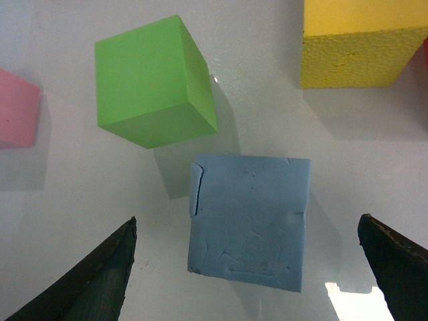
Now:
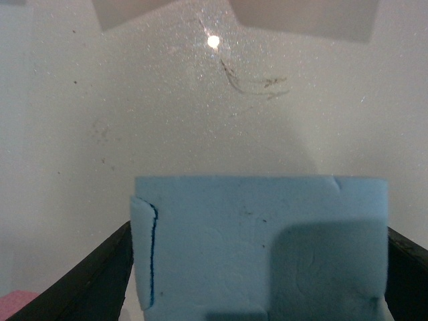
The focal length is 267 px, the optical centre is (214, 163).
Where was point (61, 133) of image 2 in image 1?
[24, 21]
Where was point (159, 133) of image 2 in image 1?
[67, 10]
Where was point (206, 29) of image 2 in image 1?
out of view
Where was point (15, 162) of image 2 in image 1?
[2, 40]
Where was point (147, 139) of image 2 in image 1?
[62, 14]
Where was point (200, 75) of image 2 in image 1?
out of view
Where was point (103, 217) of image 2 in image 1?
[40, 52]
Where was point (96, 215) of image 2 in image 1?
[37, 52]
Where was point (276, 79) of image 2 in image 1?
out of view
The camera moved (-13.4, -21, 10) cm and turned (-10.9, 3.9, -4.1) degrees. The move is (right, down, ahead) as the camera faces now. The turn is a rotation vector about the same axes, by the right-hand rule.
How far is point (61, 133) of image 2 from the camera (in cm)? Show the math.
Same point in image 1: (24, 21)
Lens distortion: small
With the camera's turn undone = (24, 21) rotated by (10.9, -3.9, 4.1) degrees = (-21, -82)
Disparity in y = -82 − 133 = -215 px
Pixels from centre = -82 − 163 = -245 px
Depth = (focal length × move down − pixels from centre × move ahead) ÷ disparity = (267 × (-21) − (-245) × 10) ÷ (-215) = (-5607 − (-2450)) ÷ (-215) = -3157 ÷ (-215) = 14.7 cm
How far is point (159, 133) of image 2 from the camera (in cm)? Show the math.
Same point in image 1: (67, 10)
Lens distortion: small
With the camera's turn undone = (67, 10) rotated by (10.9, -3.9, 4.1) degrees = (33, -90)
Disparity in y = -90 − 133 = -223 px
Pixels from centre = -90 − 163 = -253 px
Depth = (focal length × move down − pixels from centre × move ahead) ÷ disparity = (267 × (-21) − (-253) × 10) ÷ (-223) = (-5607 − (-2530)) ÷ (-223) = -3077 ÷ (-223) = 13.8 cm
